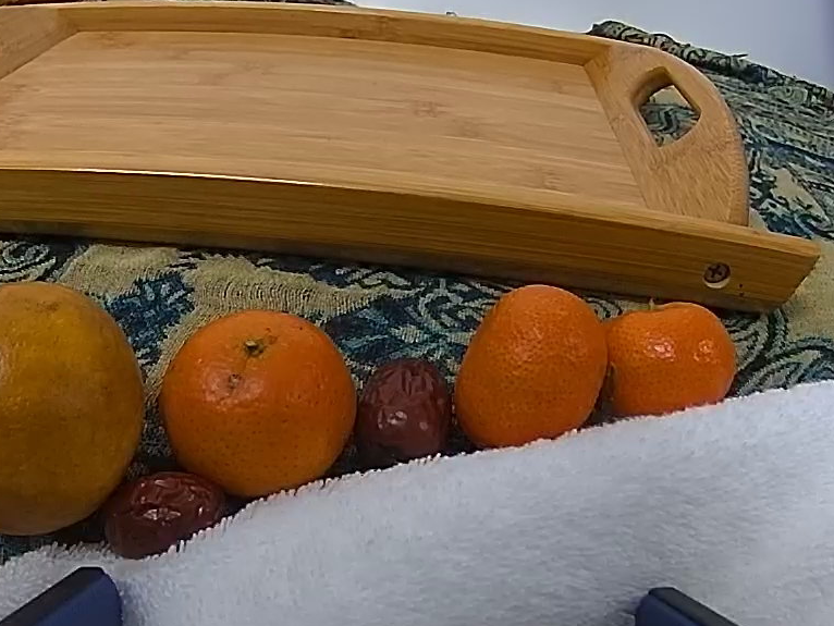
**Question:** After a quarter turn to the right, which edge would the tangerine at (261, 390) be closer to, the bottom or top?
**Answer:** top

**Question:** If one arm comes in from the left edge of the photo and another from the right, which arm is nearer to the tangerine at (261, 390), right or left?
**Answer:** left

